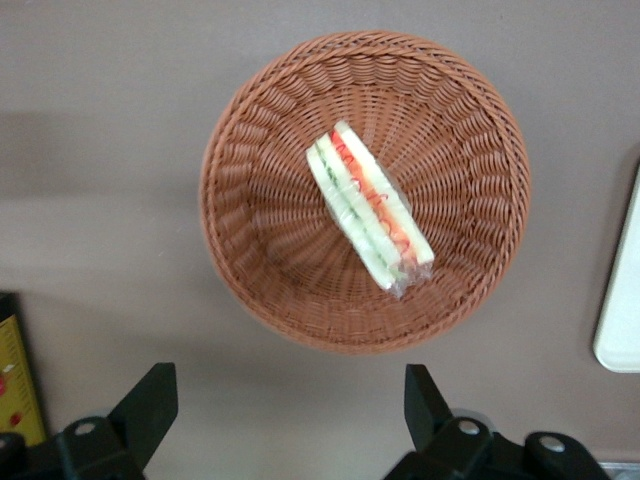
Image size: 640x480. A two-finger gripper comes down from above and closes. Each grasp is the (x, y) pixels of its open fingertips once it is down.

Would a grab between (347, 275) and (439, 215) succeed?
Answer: Yes

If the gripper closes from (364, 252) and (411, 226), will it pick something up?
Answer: No

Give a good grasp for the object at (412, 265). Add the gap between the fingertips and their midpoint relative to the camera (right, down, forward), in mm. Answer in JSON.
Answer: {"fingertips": [[334, 256], [437, 212]], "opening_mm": 87, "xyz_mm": [48, -8, 304]}

